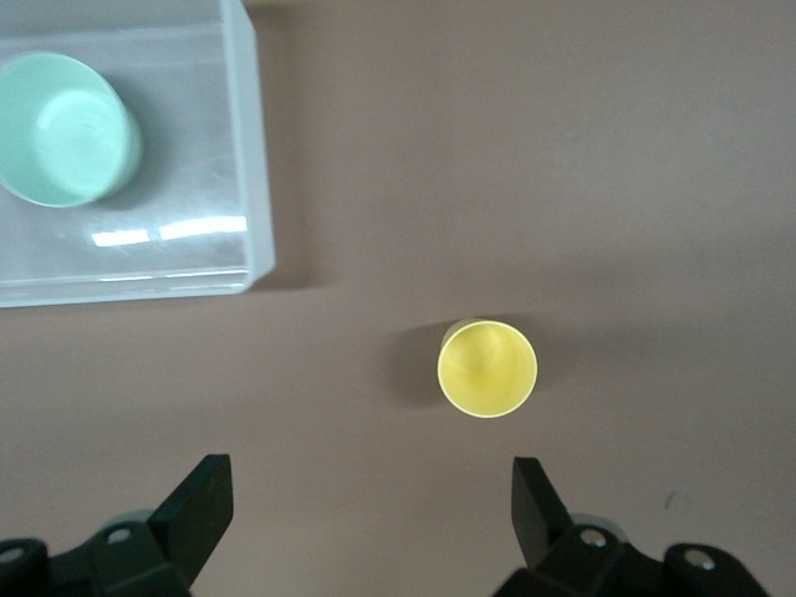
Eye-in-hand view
Break down the path from the hand to the mint-green bowl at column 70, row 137 into its three gripper-frame parts.

left 0.286 m, then up 0.187 m, then forward 0.278 m

does the yellow cup fall within 0.16 m of gripper tips

no

